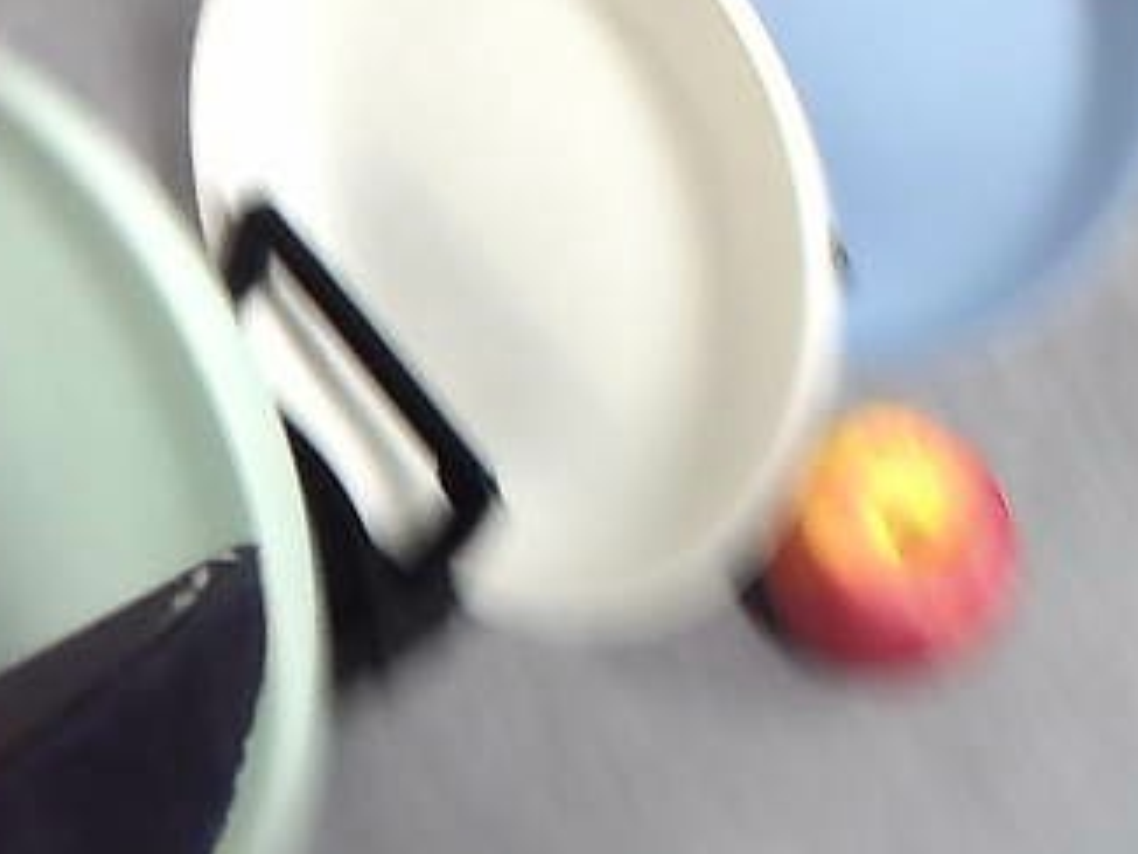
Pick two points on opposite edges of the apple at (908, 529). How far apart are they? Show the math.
Actual span ≈ 7.0 cm
Opposite edges: (858, 661), (946, 433)
Span in the image = sqrt((946 - 858)^2 + (661 - 433)^2) = 244 px
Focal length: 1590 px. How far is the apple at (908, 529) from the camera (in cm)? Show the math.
Distance = focal length * actual span / span in the image = 1590 * 7.0 / 244 = 45.6 cm
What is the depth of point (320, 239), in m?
0.436
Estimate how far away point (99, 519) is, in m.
0.328
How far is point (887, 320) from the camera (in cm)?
49.7
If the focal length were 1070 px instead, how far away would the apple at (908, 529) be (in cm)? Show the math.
Distance = focal length * actual span / span in the image = 1070 * 7.0 / 244 = 30.7 cm
